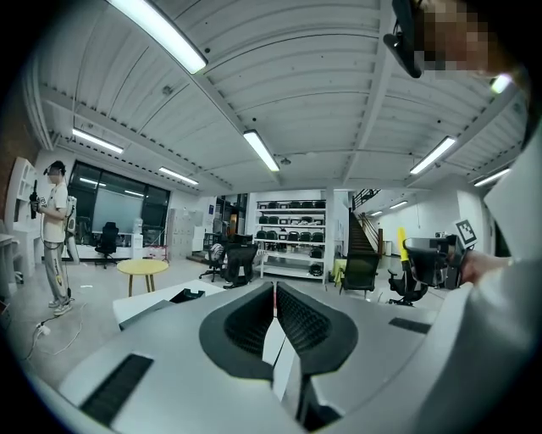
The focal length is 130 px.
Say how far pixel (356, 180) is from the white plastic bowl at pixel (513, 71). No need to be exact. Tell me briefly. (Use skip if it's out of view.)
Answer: skip
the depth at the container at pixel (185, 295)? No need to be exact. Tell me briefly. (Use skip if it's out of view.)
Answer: 59 cm, roughly.
